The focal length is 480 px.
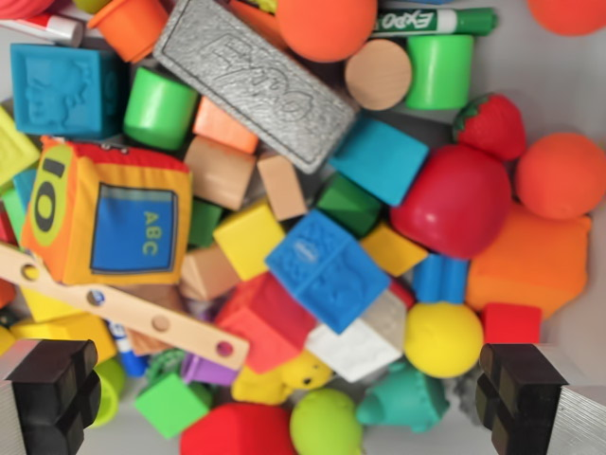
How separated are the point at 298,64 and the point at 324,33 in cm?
2.4

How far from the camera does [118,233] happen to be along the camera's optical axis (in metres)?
0.279

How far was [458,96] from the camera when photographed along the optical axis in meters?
0.317

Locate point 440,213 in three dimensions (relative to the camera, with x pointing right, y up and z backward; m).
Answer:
(0.085, 0.010, -0.310)

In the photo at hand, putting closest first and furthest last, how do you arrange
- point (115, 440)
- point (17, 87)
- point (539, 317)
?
point (17, 87) → point (539, 317) → point (115, 440)

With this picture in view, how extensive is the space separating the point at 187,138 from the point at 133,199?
0.089 meters

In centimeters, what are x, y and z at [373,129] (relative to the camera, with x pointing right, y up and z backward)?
(4.4, 6.9, -33.1)

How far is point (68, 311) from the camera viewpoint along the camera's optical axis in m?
0.384

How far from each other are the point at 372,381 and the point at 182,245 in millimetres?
217

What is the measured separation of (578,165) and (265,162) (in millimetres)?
207

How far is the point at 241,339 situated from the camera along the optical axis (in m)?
0.349

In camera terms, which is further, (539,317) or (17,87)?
(539,317)

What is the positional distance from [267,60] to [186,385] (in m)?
0.264

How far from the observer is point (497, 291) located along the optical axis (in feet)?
1.181

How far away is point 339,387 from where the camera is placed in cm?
42.7

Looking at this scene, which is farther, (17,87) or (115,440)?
(115,440)

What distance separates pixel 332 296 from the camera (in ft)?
1.034

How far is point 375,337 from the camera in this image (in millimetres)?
344

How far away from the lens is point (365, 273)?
1.047 ft

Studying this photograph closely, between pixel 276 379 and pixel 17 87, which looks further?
pixel 276 379

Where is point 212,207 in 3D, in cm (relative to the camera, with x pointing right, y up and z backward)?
(-7.0, 1.6, -34.7)

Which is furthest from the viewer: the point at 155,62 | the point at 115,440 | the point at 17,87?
the point at 115,440

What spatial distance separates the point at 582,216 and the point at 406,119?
0.147 metres
